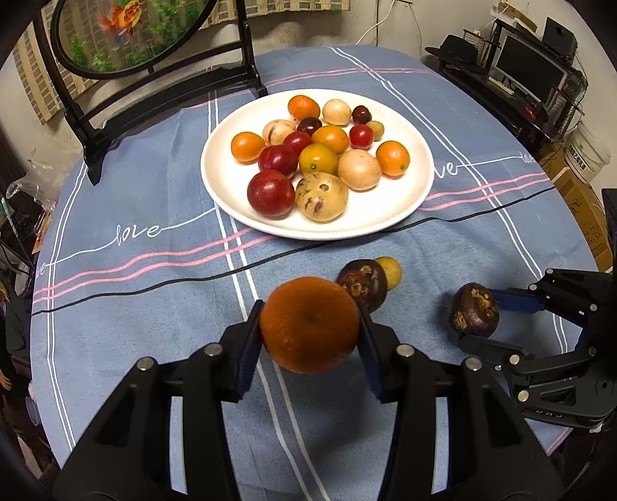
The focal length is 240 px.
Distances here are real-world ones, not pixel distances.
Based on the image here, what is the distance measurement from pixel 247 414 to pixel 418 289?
0.572 ft

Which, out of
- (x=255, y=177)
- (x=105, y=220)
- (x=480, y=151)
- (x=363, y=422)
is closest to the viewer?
(x=363, y=422)

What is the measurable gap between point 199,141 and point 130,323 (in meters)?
0.25

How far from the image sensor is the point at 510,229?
8.19 inches

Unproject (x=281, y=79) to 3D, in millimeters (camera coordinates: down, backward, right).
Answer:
(-310, -367, -50)

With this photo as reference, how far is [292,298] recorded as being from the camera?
0.10 metres

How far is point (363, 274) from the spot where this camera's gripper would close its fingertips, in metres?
0.05

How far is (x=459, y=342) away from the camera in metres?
0.13

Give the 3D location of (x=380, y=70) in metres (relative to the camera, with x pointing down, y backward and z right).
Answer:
(-0.354, -0.370, 0.147)

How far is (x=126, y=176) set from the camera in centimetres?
26.8

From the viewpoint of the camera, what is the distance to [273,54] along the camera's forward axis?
437mm

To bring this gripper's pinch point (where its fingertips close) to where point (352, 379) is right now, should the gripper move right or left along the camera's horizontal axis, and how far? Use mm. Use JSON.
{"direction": "right", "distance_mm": 34}

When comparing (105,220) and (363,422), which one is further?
(105,220)

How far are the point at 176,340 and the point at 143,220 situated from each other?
0.481 feet

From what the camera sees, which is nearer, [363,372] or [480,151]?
[363,372]

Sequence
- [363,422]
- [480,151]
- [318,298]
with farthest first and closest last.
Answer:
[480,151], [363,422], [318,298]

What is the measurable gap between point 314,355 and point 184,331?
143 millimetres

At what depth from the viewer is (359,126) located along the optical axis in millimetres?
247

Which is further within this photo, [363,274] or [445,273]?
[445,273]

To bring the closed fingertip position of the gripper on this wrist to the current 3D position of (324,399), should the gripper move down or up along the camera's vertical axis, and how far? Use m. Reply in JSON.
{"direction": "down", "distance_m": 0.081}

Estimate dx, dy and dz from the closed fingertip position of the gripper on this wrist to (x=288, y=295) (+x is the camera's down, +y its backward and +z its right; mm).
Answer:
(-14, 34, -8)

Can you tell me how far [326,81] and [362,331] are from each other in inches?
16.39

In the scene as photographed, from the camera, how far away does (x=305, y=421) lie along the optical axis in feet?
0.46

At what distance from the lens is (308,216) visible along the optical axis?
0.652 ft

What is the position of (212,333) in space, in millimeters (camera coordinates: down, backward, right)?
(74, -174, -79)

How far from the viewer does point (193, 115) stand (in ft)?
1.09

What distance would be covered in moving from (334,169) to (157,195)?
21.1 centimetres
